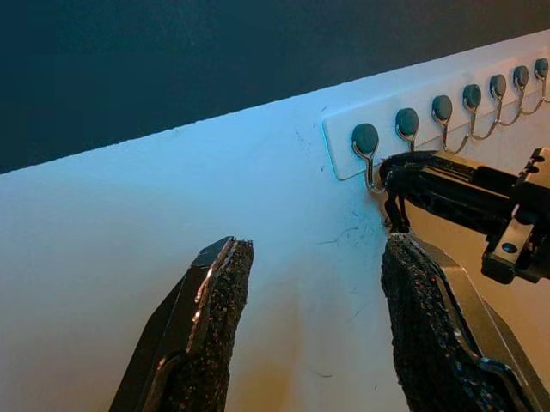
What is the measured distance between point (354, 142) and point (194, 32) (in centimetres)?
10.4

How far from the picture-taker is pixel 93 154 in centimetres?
13.8

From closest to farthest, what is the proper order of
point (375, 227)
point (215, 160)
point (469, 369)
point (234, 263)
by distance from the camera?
point (469, 369) < point (234, 263) < point (215, 160) < point (375, 227)

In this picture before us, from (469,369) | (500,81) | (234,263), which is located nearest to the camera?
(469,369)

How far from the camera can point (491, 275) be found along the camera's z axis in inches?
6.65

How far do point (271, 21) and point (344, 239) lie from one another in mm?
128

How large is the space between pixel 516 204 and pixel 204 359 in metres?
0.17

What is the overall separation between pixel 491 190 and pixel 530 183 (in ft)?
0.07

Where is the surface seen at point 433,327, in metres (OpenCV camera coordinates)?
(0.032, 0.025, 0.071)

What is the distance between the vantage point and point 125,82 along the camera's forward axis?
0.15 meters

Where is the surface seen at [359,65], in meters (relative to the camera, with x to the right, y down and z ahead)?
(0.050, -0.086, 0.215)

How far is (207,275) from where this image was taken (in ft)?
0.27

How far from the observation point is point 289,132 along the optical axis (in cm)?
18.3

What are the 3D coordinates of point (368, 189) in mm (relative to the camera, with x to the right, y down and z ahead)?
(56, -10, 216)

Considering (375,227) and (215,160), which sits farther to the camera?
(375,227)

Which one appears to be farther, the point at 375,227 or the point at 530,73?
the point at 530,73

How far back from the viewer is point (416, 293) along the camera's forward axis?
0.261ft

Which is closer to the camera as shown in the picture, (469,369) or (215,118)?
(469,369)

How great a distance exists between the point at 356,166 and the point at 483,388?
0.16 meters

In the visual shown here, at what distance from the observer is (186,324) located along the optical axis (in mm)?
71

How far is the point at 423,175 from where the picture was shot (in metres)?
0.19

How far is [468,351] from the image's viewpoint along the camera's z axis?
0.213 feet

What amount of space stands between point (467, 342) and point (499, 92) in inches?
11.63
